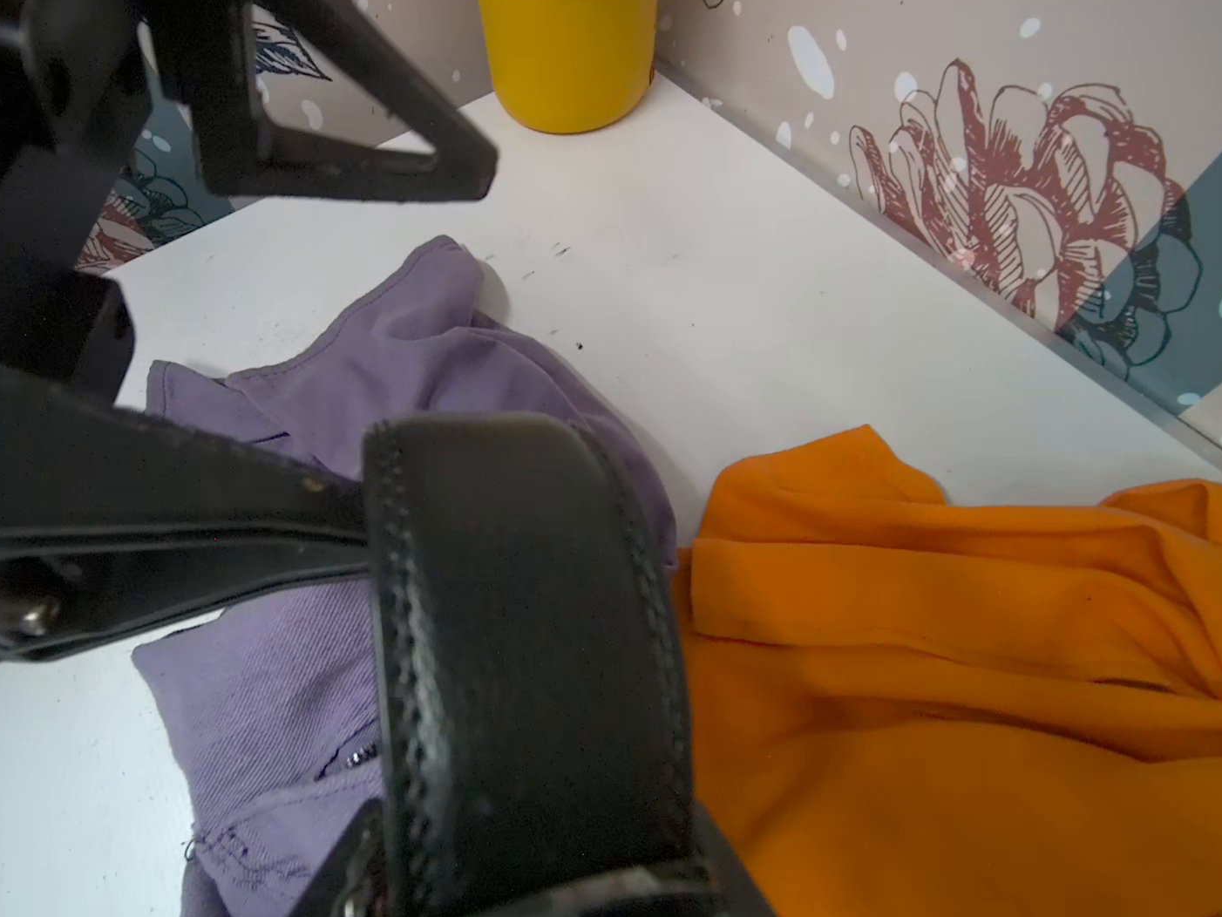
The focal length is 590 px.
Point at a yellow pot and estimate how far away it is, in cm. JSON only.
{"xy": [566, 30], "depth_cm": 48.1}
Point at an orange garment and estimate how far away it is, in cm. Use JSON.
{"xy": [1032, 720], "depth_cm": 25.8}
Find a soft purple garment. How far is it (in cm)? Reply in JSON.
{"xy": [241, 720], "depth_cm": 26.4}
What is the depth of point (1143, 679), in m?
0.256
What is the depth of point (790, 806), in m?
0.259
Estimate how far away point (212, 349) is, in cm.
47.2
